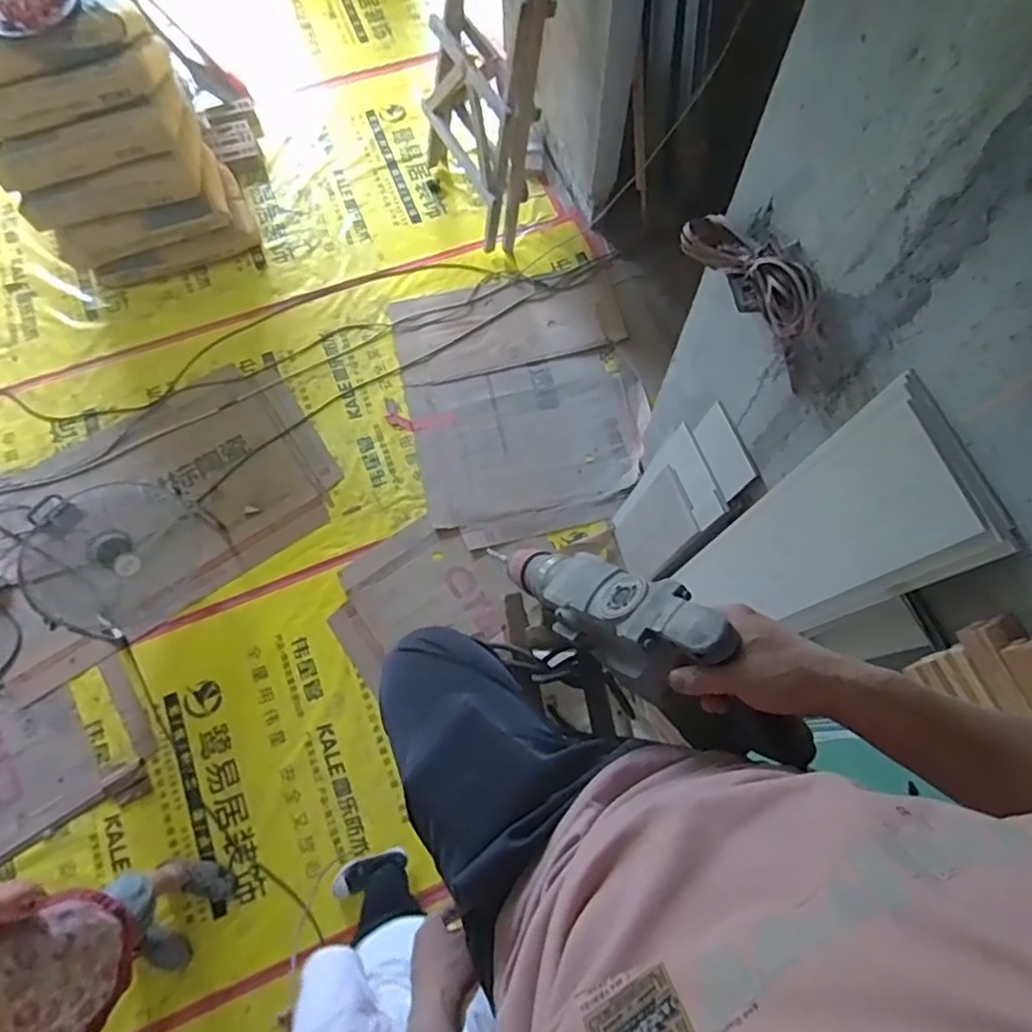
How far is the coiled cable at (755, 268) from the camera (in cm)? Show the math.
Opposite edges: (700, 216), (811, 328)
Real size ≈ 30.5 cm
Size in pixels = √((811 - 700)² + (328 - 216)²) = 158 px
Focal length ≈ 630 px
Depth = focal length × real size / size in pixels = 630 × 30.5 / 158 = 121.6 cm
